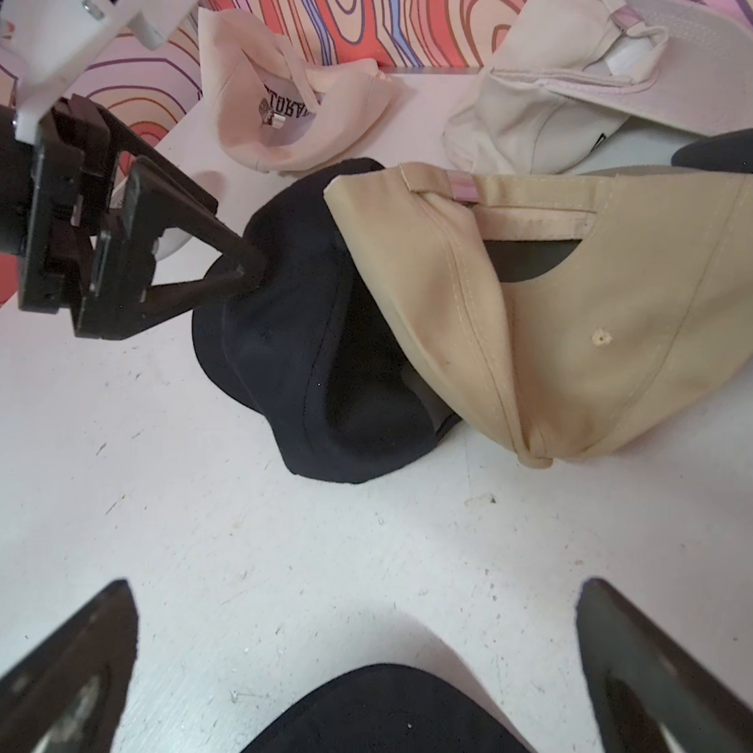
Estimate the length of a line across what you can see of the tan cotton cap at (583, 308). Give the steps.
Physical size ~ 14.0 cm
Edges: (579, 455), (588, 177)
Size in the image = sqrt((588 - 579)**2 + (455 - 177)**2) = 278 px
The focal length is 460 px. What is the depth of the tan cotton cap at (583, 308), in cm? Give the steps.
Distance = focal length * physical size / size in the image = 460 * 14.0 / 278 = 23.2 cm
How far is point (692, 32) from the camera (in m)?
0.343
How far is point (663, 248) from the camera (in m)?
0.213
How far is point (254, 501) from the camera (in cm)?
30.1
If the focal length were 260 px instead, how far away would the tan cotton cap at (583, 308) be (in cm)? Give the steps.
Distance = focal length * physical size / size in the image = 260 * 14.0 / 278 = 13.1 cm
